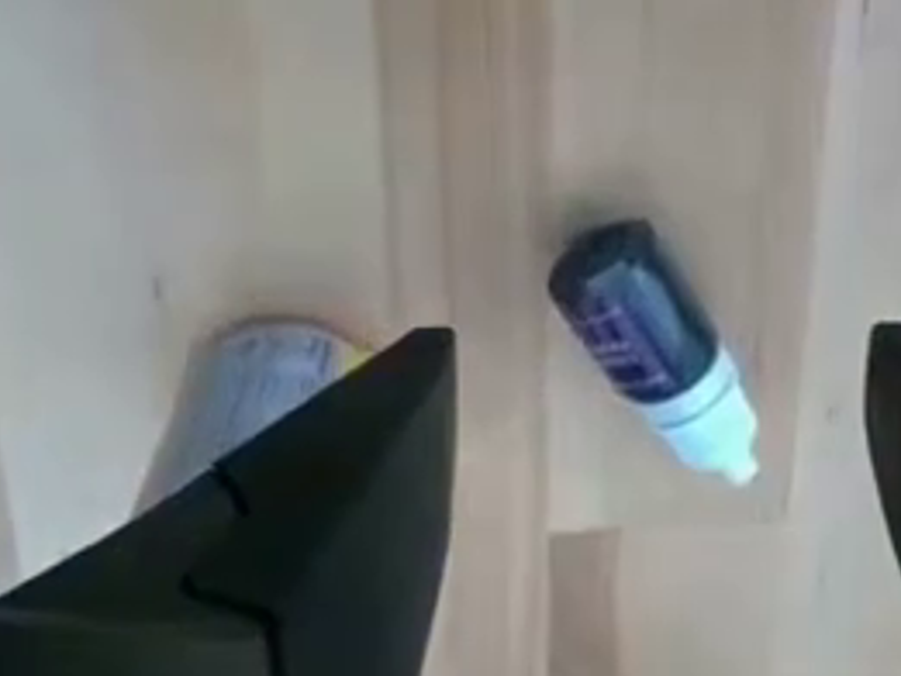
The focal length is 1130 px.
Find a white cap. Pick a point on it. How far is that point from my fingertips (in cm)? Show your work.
Where the fingertips would meet: pixel (691, 385), depth ~ 10.9 cm
White cap: pixel (705, 422), depth ~ 17.7 cm
Ahead = object depth - fingertip depth = 17.7 - 10.9 = 6.8 cm
Right of the fingertips ~ 0.9 cm
Down from the fingertips ~ 1.7 cm
Straight-line distance = sqrt(ahead**2 + right**2 + down**2) = sqrt(6.8**2 + 0.9**2 + 1.7**2) = 7.1 cm
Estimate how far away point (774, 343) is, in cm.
19.2
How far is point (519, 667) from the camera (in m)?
0.21
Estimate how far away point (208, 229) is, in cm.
17.4
